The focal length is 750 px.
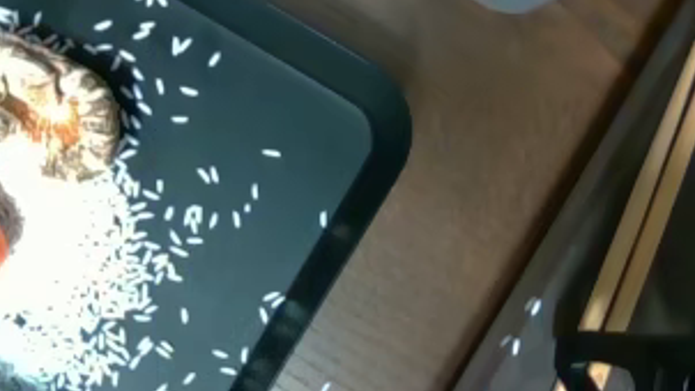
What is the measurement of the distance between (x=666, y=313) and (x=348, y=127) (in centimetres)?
14.3

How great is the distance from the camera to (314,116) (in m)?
0.287

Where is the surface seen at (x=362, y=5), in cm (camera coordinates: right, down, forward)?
(0.5, -7.3, 29.0)

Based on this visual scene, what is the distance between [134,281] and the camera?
0.933 feet

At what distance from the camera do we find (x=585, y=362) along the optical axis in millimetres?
252

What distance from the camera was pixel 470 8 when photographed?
0.959ft

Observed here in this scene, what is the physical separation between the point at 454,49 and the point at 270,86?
0.237 ft

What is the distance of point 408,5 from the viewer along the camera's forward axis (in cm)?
29.1

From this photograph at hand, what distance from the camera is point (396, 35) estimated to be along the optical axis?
0.955 ft

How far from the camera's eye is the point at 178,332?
286mm

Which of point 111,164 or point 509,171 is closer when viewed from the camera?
point 111,164

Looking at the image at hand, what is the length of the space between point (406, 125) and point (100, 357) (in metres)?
0.149

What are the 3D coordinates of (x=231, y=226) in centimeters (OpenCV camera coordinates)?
(-4.5, 1.2, 28.6)

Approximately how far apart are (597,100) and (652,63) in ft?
0.080

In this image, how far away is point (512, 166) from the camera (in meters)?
0.294

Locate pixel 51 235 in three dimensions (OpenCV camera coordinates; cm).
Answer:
(-11.4, 1.5, 28.2)

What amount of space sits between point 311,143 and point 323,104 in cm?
1.6

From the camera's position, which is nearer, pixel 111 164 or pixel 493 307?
pixel 111 164

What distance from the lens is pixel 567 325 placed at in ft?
0.959

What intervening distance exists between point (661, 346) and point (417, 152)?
0.118 meters
